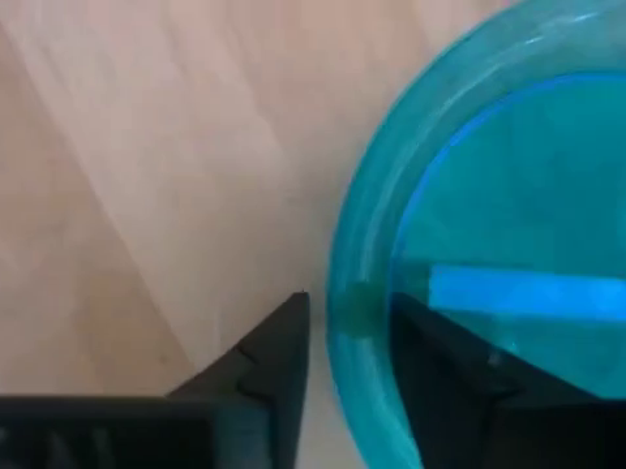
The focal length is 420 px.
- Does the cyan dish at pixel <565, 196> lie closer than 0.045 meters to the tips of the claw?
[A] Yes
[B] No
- B
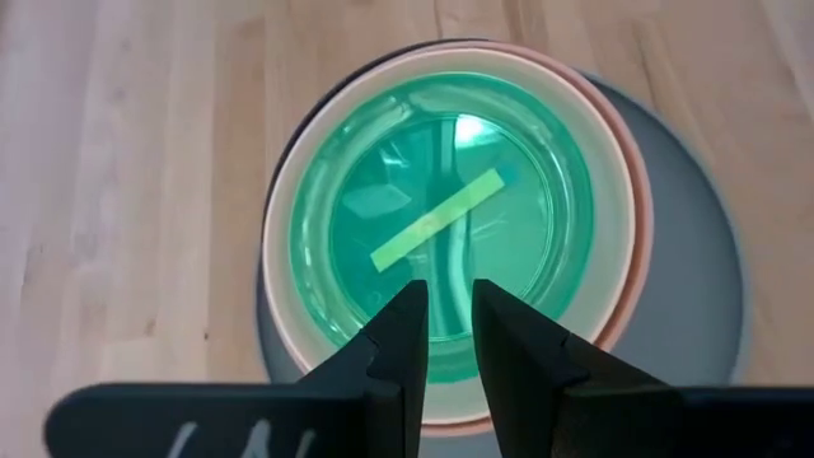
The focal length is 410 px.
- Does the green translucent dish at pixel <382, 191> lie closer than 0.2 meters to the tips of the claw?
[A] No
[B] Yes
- B
